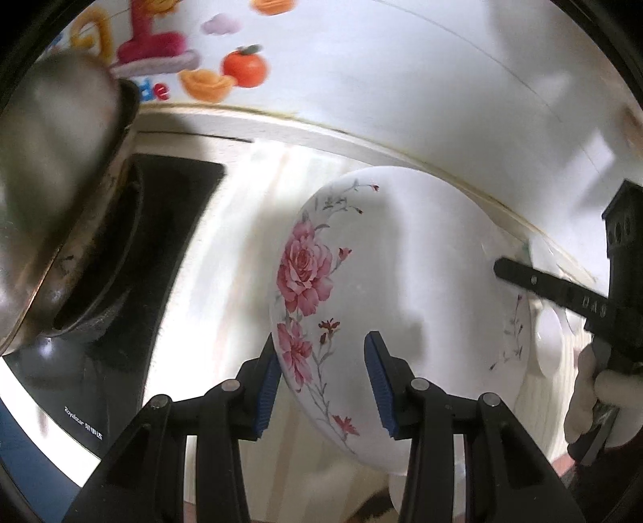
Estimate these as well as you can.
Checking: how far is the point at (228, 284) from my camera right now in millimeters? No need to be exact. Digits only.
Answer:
234
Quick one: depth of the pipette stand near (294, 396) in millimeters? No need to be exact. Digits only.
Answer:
Not in the image
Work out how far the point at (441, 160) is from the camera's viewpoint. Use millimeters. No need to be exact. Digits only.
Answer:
322
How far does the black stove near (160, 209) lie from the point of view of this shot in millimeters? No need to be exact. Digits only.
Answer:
242
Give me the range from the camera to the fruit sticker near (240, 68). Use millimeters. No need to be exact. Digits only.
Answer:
230
